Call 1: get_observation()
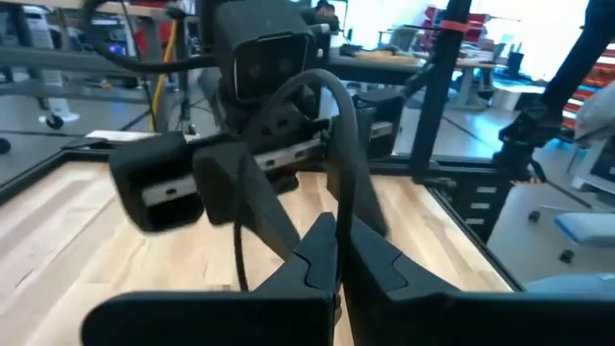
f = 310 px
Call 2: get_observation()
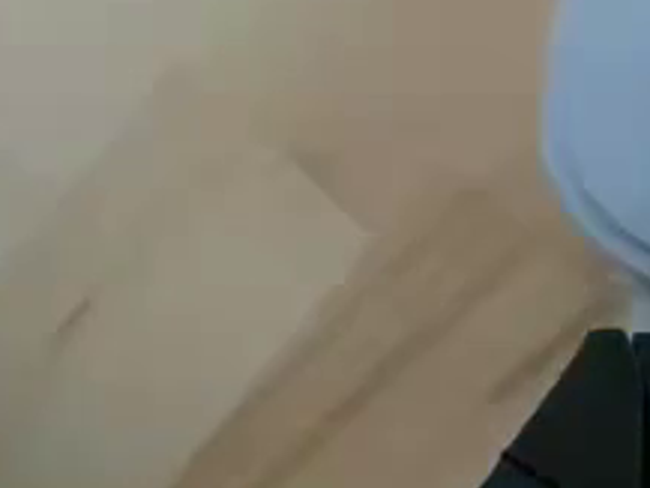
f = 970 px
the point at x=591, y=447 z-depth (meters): 0.07
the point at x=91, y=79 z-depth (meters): 0.17
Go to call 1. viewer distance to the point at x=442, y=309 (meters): 0.04
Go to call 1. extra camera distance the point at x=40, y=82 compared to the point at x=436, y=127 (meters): 1.85
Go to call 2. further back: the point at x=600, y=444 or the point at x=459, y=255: point at x=459, y=255
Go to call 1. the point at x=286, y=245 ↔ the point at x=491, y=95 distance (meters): 4.63
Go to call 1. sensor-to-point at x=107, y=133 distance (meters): 0.73
